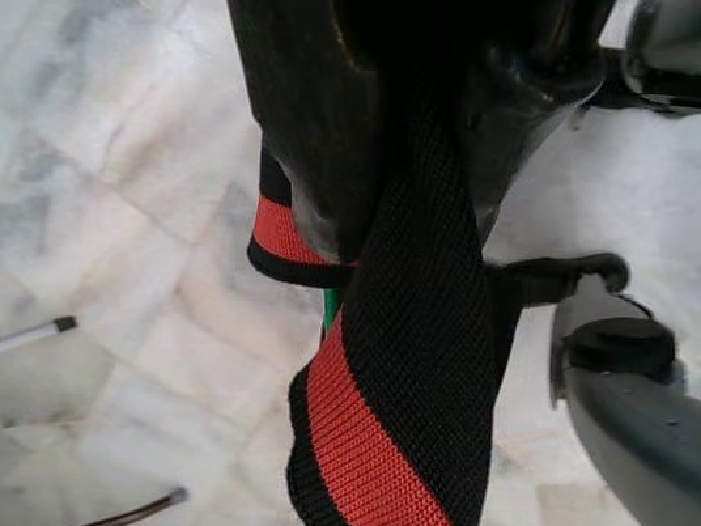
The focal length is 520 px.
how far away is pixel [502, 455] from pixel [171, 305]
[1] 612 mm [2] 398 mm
[1] 612 mm
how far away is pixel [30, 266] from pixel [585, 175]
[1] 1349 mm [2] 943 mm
[2] 943 mm
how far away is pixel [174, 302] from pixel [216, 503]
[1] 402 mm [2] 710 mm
[1] 402 mm
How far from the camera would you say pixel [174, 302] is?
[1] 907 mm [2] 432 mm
[1] 907 mm
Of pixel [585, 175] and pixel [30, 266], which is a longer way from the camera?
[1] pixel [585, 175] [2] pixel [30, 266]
[2] pixel [30, 266]
